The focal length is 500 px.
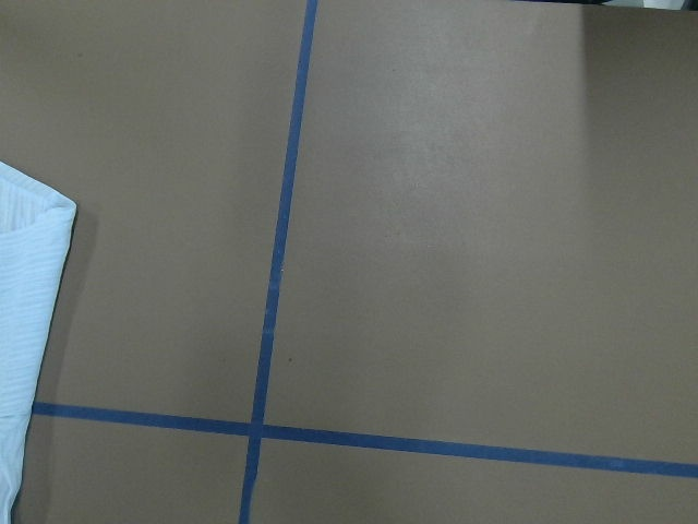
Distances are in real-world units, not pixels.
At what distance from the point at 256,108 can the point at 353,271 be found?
175 millimetres

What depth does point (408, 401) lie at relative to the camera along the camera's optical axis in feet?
1.31

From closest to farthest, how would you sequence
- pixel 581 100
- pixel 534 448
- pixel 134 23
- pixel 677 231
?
pixel 534 448 < pixel 677 231 < pixel 581 100 < pixel 134 23

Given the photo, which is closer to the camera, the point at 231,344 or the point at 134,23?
the point at 231,344

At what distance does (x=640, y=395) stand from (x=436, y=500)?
179 mm

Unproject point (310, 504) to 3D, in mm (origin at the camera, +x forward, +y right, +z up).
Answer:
(388, -31, -188)

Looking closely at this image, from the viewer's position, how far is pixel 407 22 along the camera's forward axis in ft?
1.54

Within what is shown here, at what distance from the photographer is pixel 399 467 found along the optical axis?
391 millimetres

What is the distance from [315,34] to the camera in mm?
472

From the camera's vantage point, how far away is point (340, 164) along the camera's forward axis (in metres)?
0.44

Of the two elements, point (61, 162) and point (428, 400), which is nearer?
point (428, 400)

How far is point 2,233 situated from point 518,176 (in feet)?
1.50

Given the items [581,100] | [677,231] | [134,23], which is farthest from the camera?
[134,23]

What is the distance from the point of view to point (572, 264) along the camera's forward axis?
417 mm

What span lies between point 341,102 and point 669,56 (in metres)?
0.30

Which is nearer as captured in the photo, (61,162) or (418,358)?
(418,358)

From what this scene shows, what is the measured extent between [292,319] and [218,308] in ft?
0.21

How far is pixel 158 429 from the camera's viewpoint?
40.4 centimetres

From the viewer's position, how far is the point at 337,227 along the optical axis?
0.43 metres

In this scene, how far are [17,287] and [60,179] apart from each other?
0.10m

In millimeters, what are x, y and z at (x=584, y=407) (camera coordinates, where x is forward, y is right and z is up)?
(393, 182, -115)

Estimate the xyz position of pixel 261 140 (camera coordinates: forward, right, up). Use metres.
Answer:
(0.452, -0.080, 0.108)

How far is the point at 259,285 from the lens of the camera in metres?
0.42
